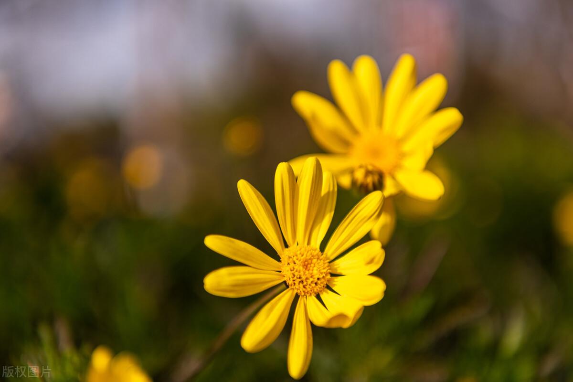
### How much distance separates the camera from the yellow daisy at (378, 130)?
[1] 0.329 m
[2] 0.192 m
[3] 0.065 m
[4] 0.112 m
[2]

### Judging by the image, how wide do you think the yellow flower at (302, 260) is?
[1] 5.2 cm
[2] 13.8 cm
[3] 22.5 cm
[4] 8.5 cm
[1]

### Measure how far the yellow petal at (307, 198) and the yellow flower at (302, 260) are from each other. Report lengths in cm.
1.6 cm

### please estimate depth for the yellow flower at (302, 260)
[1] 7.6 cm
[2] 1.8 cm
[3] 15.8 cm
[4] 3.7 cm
[3]

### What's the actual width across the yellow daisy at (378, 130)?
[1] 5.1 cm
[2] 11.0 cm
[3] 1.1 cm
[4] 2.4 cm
[1]

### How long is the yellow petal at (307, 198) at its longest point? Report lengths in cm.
2.2 cm

